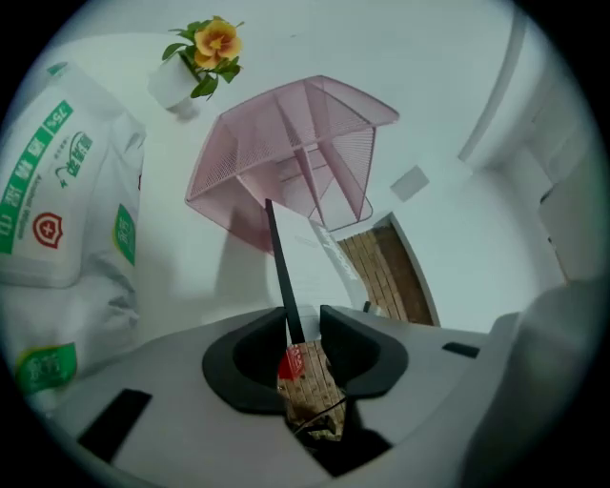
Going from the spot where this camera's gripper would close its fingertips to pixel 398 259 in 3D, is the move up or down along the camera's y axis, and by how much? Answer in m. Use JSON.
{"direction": "down", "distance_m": 0.076}

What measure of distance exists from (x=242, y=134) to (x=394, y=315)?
1.112 meters

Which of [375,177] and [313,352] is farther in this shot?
[313,352]

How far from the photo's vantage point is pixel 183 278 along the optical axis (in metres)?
0.122

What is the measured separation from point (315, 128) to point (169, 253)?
19.9cm

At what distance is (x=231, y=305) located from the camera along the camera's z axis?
18.1cm

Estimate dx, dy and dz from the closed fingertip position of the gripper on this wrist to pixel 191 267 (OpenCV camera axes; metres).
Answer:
(-0.133, -0.024, 0.026)

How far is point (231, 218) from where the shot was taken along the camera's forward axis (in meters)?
0.228

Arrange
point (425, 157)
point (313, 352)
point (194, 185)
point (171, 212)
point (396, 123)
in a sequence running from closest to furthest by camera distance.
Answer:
point (171, 212) → point (194, 185) → point (396, 123) → point (425, 157) → point (313, 352)

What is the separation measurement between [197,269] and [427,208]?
1200 mm

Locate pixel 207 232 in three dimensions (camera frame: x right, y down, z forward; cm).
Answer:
(-13.2, -1.2, 17.7)

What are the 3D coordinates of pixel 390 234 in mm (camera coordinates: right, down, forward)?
(628, -43, 946)

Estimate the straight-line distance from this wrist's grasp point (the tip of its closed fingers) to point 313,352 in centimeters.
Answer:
102.0

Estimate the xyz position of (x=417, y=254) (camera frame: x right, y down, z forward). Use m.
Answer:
(0.696, 0.080, 0.737)

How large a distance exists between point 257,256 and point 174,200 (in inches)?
8.01

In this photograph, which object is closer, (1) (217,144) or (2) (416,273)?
(1) (217,144)

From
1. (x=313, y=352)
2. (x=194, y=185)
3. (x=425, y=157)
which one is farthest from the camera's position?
(x=313, y=352)

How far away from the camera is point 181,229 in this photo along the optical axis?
0.135 metres

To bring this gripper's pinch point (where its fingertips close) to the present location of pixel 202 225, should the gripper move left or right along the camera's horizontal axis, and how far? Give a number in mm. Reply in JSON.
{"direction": "left", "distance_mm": 143}

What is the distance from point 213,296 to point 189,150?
217mm

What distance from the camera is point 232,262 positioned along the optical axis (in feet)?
0.705

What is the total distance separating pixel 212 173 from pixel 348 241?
0.959 metres

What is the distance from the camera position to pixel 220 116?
250 mm

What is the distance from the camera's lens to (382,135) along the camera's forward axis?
0.483 m

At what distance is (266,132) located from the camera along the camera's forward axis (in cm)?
15.4

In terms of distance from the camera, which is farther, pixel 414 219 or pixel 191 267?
pixel 414 219

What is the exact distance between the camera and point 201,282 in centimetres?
14.4
